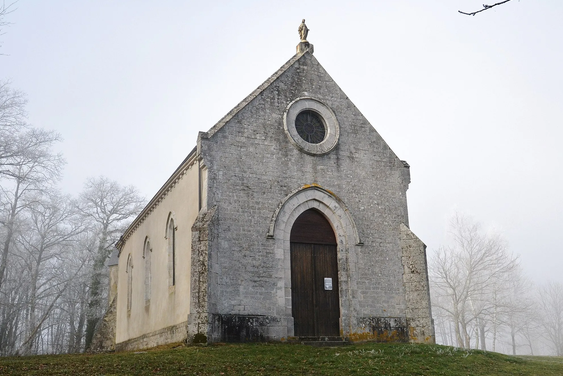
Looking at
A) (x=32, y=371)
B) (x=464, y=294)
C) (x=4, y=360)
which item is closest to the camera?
(x=32, y=371)

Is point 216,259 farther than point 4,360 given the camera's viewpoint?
Yes

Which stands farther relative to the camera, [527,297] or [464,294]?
[527,297]

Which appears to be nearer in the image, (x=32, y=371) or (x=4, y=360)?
(x=32, y=371)

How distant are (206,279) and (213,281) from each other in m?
0.43

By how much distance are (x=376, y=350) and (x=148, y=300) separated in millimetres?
10488

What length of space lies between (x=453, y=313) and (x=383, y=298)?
22.9m

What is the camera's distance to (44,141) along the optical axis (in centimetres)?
2879

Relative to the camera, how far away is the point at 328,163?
1742cm

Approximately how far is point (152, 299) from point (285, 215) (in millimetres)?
7371

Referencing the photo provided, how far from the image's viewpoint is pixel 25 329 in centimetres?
4381

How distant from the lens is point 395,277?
17235 millimetres

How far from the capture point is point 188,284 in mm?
15442

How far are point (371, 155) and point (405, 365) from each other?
8.23 m

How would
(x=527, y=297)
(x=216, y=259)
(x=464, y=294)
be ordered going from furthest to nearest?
(x=527, y=297) > (x=464, y=294) > (x=216, y=259)

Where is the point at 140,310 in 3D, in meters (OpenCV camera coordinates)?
(-6.16, 5.31, 21.91)

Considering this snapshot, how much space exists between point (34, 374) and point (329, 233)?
390 inches

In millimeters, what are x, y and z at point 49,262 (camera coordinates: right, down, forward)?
(-19100, 6099, 41485)

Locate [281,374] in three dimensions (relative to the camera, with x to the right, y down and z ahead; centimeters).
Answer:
(0, 396, 1075)

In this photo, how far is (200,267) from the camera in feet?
46.2

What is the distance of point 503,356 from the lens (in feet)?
50.2

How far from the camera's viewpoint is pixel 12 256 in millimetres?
36453

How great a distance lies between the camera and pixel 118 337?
2650cm
